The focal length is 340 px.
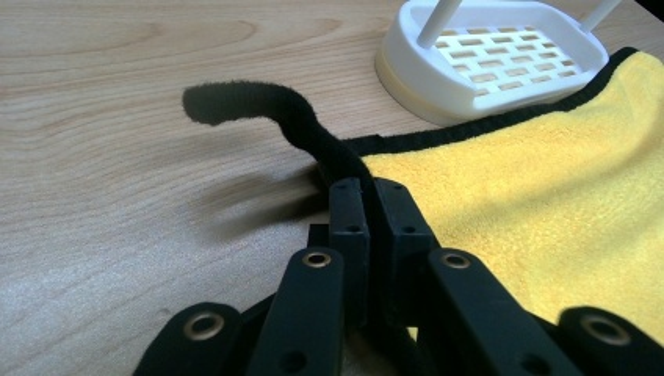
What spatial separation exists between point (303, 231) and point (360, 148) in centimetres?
3.7

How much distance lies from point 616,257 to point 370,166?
10.6cm

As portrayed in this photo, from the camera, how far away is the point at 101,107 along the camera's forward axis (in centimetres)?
11.5

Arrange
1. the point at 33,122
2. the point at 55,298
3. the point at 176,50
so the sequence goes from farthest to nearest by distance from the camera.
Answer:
the point at 176,50
the point at 33,122
the point at 55,298

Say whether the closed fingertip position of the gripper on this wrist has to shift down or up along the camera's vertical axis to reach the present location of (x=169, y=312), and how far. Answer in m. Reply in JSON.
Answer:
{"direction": "down", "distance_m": 0.025}

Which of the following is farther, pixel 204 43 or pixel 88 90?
pixel 204 43

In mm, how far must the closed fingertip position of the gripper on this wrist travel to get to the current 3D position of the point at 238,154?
48

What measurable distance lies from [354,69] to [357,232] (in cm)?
11.7

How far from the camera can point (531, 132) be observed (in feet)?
0.57

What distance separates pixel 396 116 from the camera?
0.524 feet

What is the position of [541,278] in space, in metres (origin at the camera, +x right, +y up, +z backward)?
(0.067, -0.029, -0.108)

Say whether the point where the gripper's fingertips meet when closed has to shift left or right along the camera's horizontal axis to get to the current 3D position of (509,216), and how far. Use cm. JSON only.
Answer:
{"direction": "right", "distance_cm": 5.6}

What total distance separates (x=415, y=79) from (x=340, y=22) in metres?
0.07

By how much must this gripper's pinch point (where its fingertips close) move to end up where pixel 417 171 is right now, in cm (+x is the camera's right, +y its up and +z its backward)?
(2.2, 1.4, -1.2)

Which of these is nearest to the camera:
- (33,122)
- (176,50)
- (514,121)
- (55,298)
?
(55,298)

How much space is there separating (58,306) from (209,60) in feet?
0.34

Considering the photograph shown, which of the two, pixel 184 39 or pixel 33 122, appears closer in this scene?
pixel 33 122

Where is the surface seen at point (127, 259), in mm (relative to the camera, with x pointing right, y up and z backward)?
(-56, -19, -93)

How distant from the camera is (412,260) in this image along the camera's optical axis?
0.07 metres

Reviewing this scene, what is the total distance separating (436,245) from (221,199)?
0.07m

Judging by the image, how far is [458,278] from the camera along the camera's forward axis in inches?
2.50

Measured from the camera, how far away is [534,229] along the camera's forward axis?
126mm

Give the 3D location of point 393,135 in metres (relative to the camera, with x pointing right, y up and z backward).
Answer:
(0.025, 0.022, -0.139)

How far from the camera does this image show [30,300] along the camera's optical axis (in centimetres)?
8.1

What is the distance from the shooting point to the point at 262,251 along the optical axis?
10.6 cm

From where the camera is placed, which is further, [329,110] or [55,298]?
[329,110]

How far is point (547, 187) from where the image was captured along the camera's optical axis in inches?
6.18
